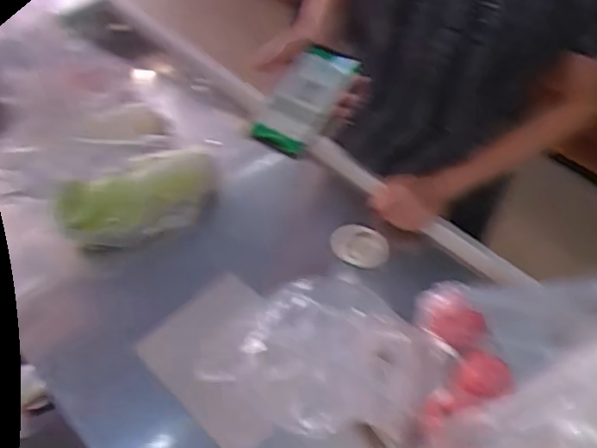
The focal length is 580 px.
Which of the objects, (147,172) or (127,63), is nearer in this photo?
(147,172)

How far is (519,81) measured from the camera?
28.17 inches

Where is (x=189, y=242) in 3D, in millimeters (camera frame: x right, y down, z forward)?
(-164, 28, 865)

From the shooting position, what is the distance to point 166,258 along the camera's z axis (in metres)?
0.850

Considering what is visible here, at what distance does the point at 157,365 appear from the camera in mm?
707

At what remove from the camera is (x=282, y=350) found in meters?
0.562

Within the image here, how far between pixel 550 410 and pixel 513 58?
0.398m

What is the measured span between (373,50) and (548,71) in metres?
0.225

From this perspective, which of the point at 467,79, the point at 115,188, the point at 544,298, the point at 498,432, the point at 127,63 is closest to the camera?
the point at 498,432

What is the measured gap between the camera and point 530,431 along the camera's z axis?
0.551 metres

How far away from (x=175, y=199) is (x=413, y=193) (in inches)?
13.92

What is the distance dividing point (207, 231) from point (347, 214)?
0.215 metres

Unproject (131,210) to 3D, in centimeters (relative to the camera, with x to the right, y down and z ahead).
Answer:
(-23.2, -1.9, 80.1)

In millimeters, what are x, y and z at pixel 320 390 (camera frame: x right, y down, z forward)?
(21, 158, 546)

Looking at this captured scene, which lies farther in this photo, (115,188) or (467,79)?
(115,188)

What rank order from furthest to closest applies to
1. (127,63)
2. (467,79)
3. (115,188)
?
1. (127,63)
2. (115,188)
3. (467,79)

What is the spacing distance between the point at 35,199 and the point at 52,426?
0.313 metres

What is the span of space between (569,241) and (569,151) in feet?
1.020

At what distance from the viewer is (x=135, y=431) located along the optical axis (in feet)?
2.251

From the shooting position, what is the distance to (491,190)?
87.8cm

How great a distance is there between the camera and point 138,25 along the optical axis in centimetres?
124.2

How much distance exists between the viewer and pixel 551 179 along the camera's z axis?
5.859ft

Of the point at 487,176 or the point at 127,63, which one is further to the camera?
the point at 127,63
